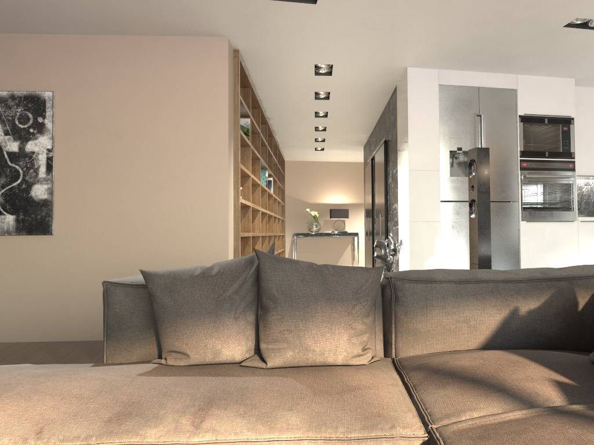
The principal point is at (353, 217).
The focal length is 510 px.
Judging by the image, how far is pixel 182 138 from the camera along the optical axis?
422 cm

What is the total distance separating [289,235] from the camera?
11421mm

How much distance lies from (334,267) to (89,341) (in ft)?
10.4

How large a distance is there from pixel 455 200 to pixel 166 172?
9.02ft

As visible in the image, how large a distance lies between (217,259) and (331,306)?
8.94 feet

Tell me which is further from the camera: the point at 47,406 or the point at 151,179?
the point at 151,179

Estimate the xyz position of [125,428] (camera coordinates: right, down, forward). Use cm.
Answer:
(-53, 49, 119)

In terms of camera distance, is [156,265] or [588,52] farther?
[588,52]

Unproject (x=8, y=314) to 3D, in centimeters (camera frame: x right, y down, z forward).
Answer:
(-276, 78, 408)

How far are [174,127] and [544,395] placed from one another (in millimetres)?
3716

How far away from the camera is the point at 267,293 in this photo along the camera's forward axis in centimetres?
167

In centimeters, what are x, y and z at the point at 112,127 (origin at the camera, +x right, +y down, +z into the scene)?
(-197, -74, 418)

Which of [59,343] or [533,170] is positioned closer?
[59,343]

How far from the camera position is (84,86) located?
4179 mm

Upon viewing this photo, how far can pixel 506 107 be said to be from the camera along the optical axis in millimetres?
5323

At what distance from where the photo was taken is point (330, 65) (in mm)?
5076

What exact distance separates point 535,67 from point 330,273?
423 centimetres

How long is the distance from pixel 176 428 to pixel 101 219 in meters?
3.42

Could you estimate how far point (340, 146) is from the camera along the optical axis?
31.9 feet

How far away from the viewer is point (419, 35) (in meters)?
4.28

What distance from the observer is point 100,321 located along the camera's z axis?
13.5 feet

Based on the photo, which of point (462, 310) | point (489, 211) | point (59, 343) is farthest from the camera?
point (59, 343)

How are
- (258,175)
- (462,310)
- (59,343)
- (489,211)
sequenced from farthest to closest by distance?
(258,175) > (59,343) > (489,211) > (462,310)
